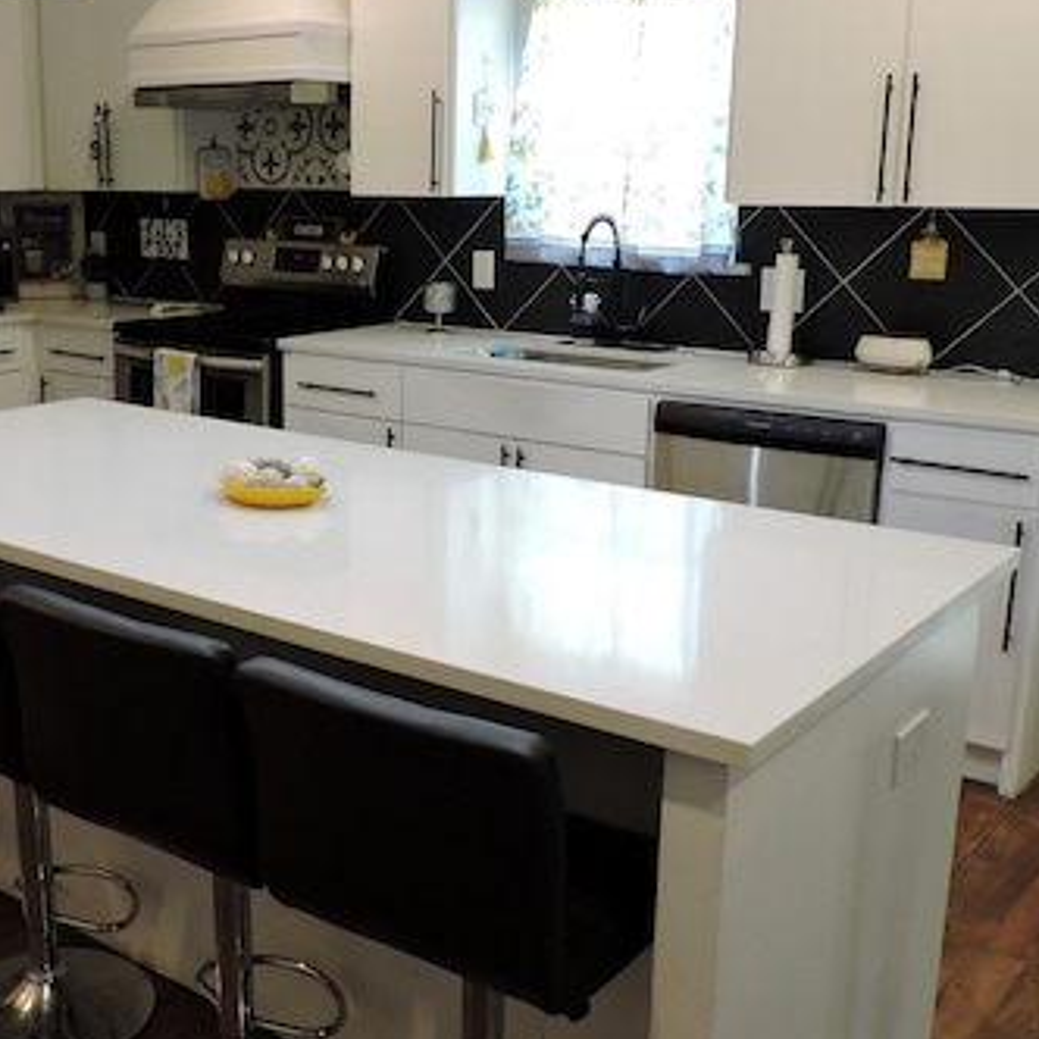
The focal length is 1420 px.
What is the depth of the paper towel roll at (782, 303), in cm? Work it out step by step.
Edge pixels: (787, 239), (777, 365)
Real span: about 35.3 cm
Apparent span = sqrt((787 - 777)^2 + (365 - 239)^2) = 126 px
Depth = focal length * real span / apparent span = 1420 * 35.3 / 126 = 397.8 cm
